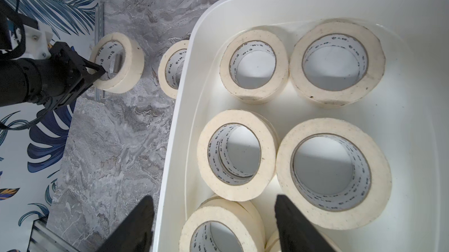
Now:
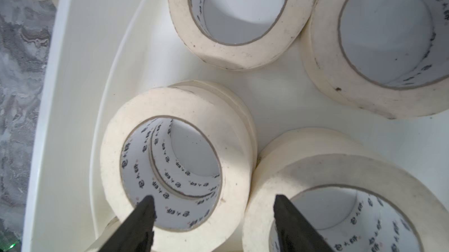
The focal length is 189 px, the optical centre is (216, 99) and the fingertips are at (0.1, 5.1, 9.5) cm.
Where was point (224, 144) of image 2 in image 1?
[259, 129]
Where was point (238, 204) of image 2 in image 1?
[271, 158]
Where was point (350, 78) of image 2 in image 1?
[315, 90]
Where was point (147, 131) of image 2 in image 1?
[217, 139]
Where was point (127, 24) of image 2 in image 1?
[201, 90]
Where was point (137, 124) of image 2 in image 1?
[215, 130]
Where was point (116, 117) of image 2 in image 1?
[204, 130]
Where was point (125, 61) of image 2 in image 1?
[200, 108]
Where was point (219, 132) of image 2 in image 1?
[255, 124]
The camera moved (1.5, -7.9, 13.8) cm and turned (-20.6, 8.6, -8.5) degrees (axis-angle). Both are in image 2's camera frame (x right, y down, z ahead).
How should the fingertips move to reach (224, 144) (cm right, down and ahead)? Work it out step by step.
Match in image 1: (259, 129)
Lens distortion: small
With the camera's turn undone = (259, 129) rotated by (20.6, -8.6, 8.5) degrees = (230, 64)
Disparity in y = 64 − 144 = -80 px
Pixels from centre = 64 − 99 = -35 px
Depth = (focal length × move down − pixels from centre × move ahead) / disparity = (189 × (-7.9) − (-35) × 13.8) / (-80) = (-1493.1 − (-483)) / (-80) = -1010.1 / (-80) = 12.6 cm
Right of the camera ≈ 0.6 cm
Down from the camera ≈ 2.8 cm
Offset = (right, down, depth) − fingertips = (0.6, 2.8, 12.6) − (0.1, 5.1, 9.5) = (0.5, -2.3, 3.1) cm
If I closed now, would that point be between the fingertips? no
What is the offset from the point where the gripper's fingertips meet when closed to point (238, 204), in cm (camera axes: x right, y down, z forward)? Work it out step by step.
Match in image 1: (271, 158)
Lens distortion: small
With the camera's turn undone = (271, 158) rotated by (20.6, -8.6, 8.5) degrees = (236, 93)
Disparity in y = 93 − 204 = -111 px
Pixels from centre = 93 − 99 = -6 px
Depth = (focal length × move down − pixels from centre × move ahead) / disparity = (189 × (-7.9) − (-6) × 13.8) / (-111) = (-1493.1 − (-82.8)) / (-111) = -1410.3 / (-111) = 12.7 cm
Right of the camera ≈ 1.5 cm
Down from the camera ≈ 6.6 cm
Offset = (right, down, depth) − fingertips = (1.5, 6.6, 12.7) − (0.1, 5.1, 9.5) = (1.4, 1.5, 3.2) cm
If I closed now, would that point be between the fingertips? no
